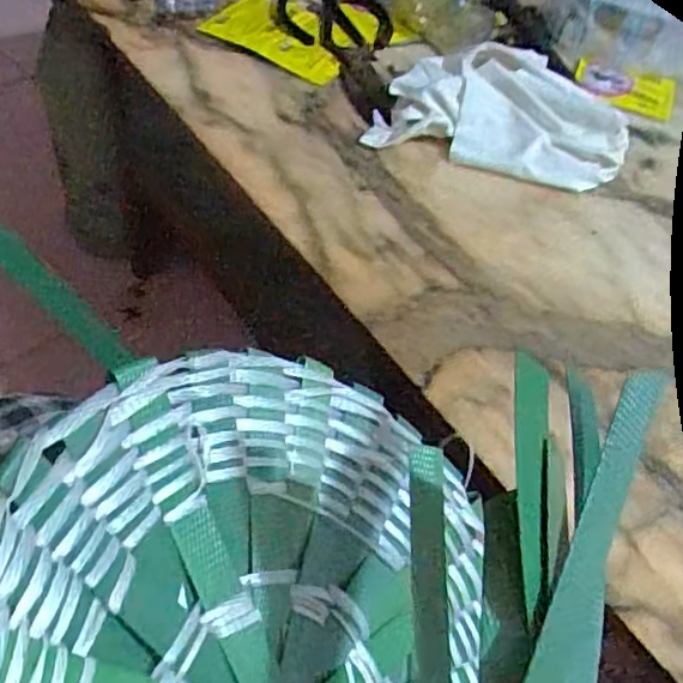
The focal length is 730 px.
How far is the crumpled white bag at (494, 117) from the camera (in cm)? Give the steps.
Edge pixels: (389, 86), (629, 137)
Physical span: about 19.6 cm
Span in pixels = sqrt((629 - 389)^2 + (137 - 86)^2) = 245 px
Depth = focal length * physical span / span in pixels = 730 * 19.6 / 245 = 58.4 cm
